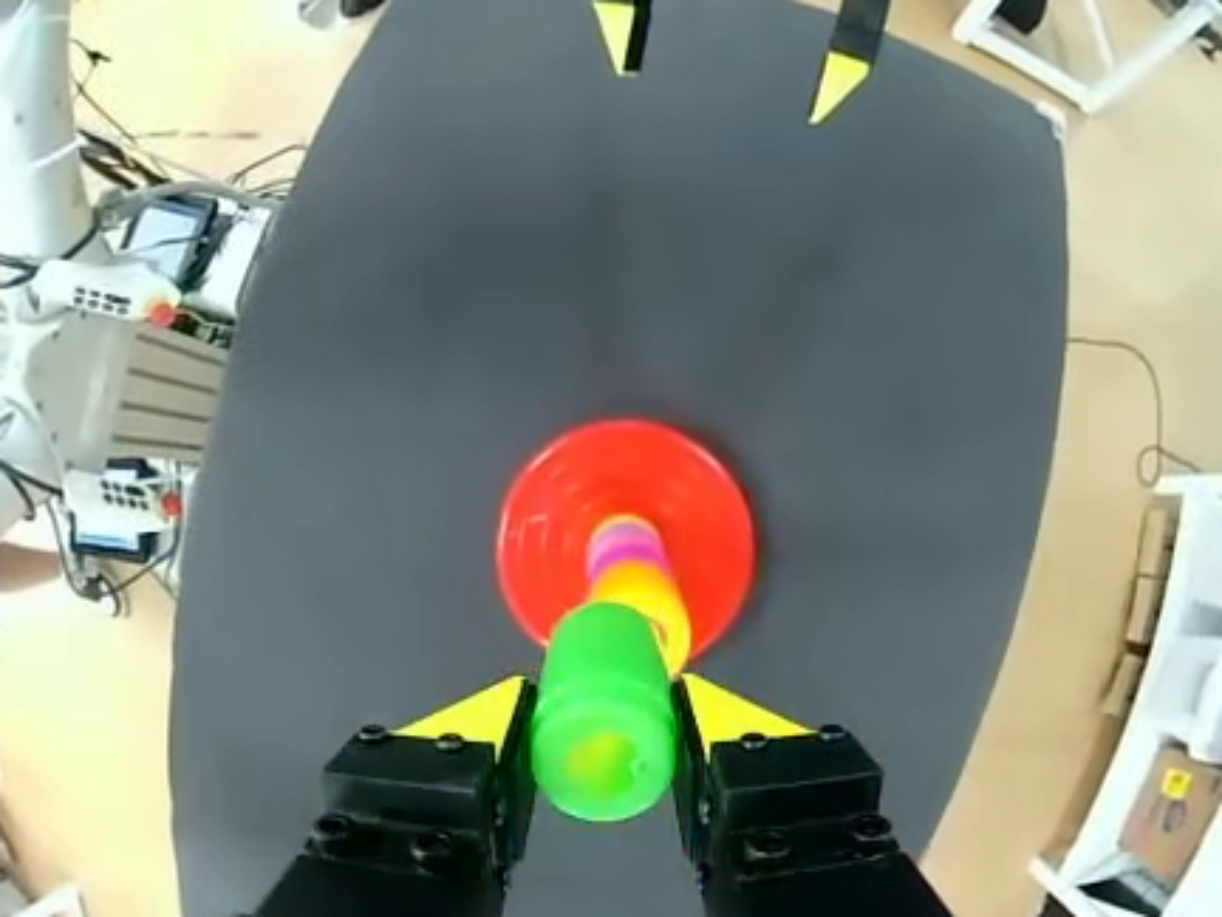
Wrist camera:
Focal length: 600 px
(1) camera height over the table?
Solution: 40.7cm
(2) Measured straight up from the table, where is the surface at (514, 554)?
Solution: 2.1cm
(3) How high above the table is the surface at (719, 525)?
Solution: 2.1cm
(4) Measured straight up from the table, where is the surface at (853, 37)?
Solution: 22.6cm
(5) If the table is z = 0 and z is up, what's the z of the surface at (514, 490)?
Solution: 2.0cm
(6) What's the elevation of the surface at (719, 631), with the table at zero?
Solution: 2.1cm
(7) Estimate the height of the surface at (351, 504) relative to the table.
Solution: 0.0cm
